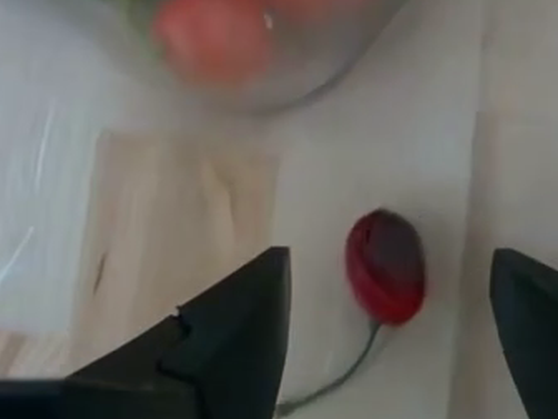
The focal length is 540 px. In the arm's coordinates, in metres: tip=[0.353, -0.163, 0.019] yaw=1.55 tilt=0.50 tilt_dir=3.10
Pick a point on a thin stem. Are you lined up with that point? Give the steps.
Thin stem: at (357, 363)
Where the gripper would land: (392, 270)
Offset right in the image ≈ -0.007 m
Offset up in the image ≈ -0.020 m
Image right, in the arm's axes = (cos(yaw), sin(yaw)) = (cos(1.55), sin(1.55)) = (0.021, 1.000)
Image up, in the arm's axes = (-sin(yaw), cos(yaw)) = (-1.000, 0.021)
Move = offset right · image right + offset up · image up = -0.007 · (0.021, 1.000) + (-0.020) · (-1.000, 0.021) = (0.020, -0.007) m
Goal = tip + move = (0.353, -0.163) + (0.020, -0.007) = (0.373, -0.170) m
Length of the move = √(0.020² + (-0.007)²) = 0.021 m
Lined up (within 0.02 m)? 0.021 ≥ 0.02, so no
